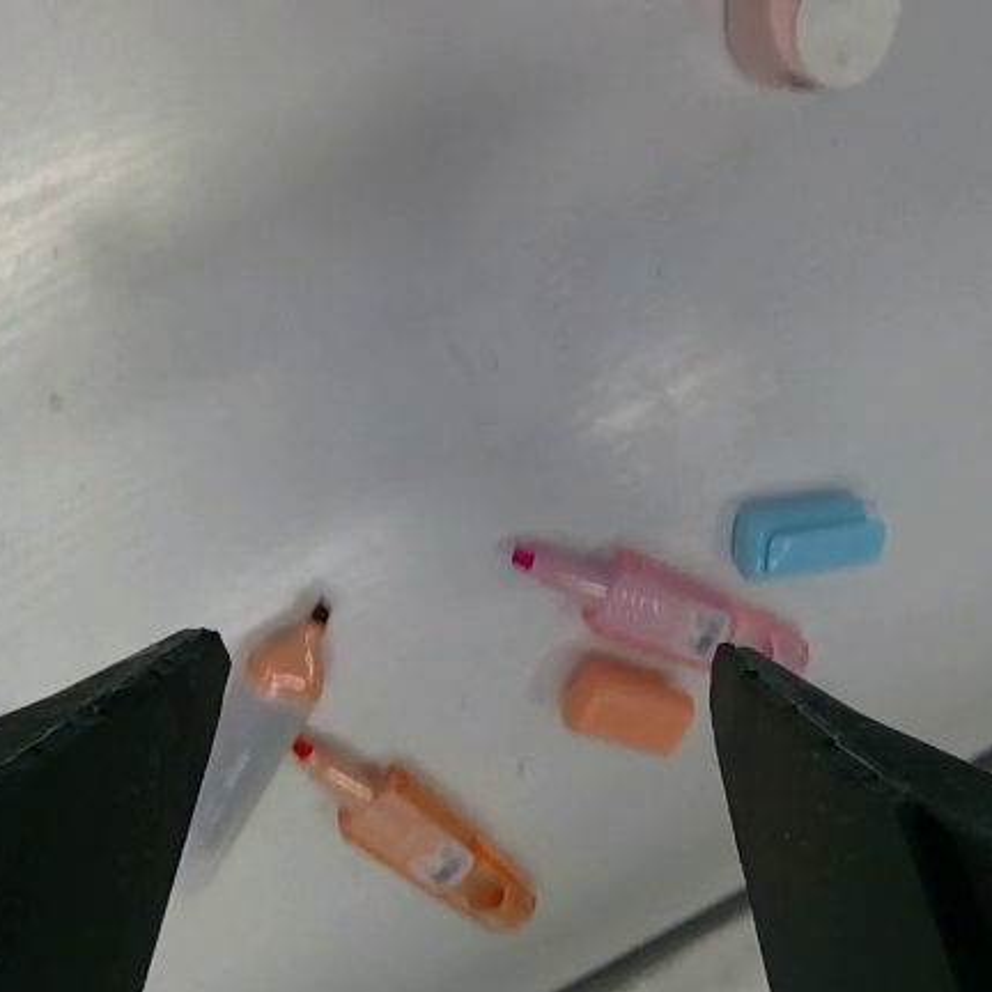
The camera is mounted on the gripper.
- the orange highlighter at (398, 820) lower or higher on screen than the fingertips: lower
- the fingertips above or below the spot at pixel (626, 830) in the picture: above
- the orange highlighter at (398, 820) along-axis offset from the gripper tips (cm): 3.4
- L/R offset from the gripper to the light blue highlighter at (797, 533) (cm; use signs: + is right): 9.6
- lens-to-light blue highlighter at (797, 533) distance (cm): 27.4
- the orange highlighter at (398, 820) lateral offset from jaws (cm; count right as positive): -2.5
